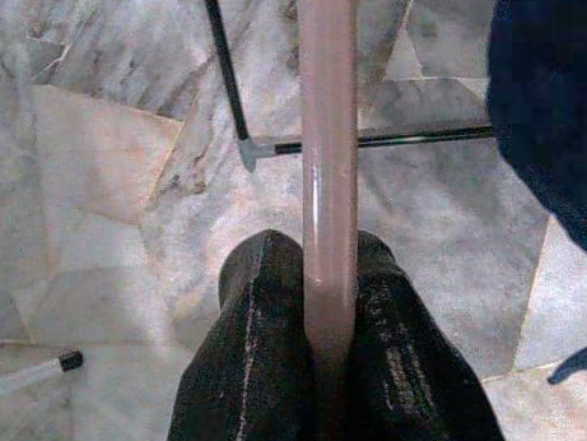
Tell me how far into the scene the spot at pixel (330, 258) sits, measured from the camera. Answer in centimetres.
6.6 cm.
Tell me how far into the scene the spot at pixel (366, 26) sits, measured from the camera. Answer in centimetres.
83.4 cm.
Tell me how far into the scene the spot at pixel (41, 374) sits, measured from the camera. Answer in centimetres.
72.4 cm.
